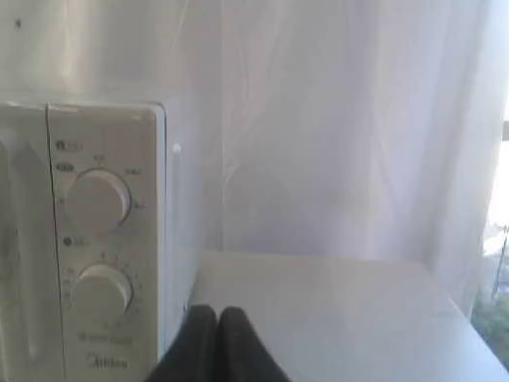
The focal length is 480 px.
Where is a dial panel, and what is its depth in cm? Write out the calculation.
Pixel: (99, 245)
Edge pixels: (56, 248), (159, 247)
Size in pixels = √((159 − 56)² + (248 − 247)²) = 103 px
Actual size ≈ 7.6 cm
Distance from the camera = focal length × actual size ÷ size in pixels = 480 × 7.6 ÷ 103 = 35.4 cm
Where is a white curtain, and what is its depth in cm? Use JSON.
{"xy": [326, 117], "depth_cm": 67.5}
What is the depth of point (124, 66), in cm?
68.7
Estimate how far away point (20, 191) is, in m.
0.346
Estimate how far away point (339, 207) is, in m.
0.712
